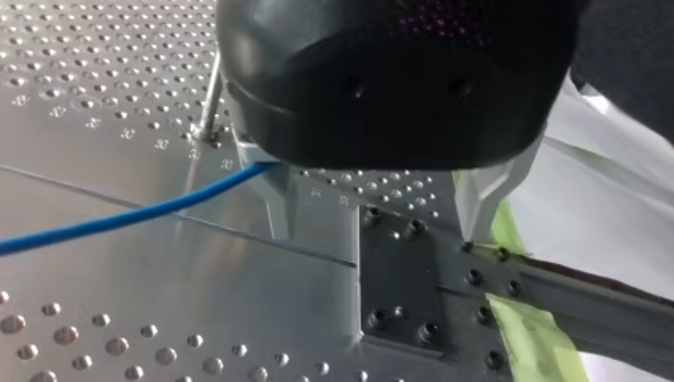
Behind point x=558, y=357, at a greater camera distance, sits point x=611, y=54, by 19 in.
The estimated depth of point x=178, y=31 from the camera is 16 in.
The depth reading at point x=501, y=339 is 11 in.
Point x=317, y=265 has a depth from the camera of 11 in.
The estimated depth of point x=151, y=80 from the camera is 13 in.
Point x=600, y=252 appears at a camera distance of 16 in.
